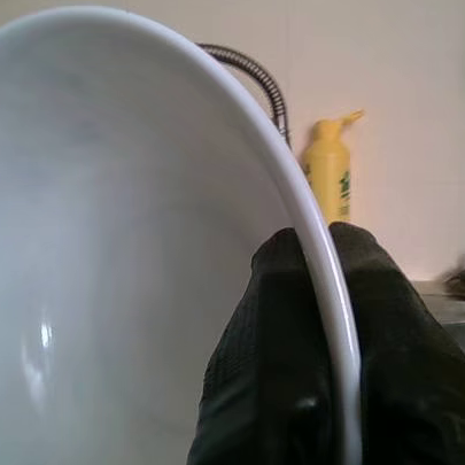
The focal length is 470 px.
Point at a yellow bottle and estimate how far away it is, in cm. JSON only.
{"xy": [326, 162], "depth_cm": 49.3}
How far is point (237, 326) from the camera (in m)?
0.06
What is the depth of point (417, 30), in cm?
51.2
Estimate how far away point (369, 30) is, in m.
0.52
